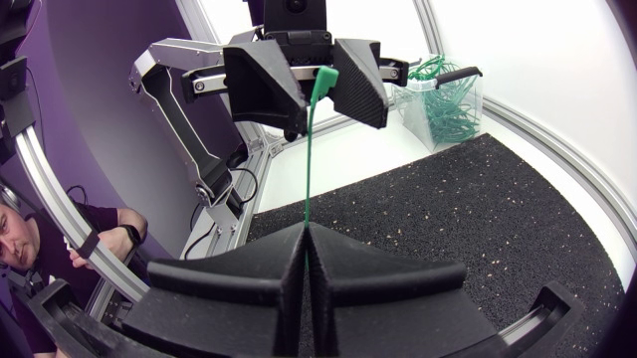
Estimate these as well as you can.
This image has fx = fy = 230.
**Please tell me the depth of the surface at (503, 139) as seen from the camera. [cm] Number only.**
38

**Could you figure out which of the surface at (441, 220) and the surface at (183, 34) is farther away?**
surface at (183, 34)

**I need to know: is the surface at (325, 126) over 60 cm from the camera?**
Yes

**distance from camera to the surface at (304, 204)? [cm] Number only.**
47

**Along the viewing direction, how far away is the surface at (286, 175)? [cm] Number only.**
64

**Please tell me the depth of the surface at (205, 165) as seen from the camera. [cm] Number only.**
42

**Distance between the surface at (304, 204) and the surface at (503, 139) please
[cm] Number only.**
49

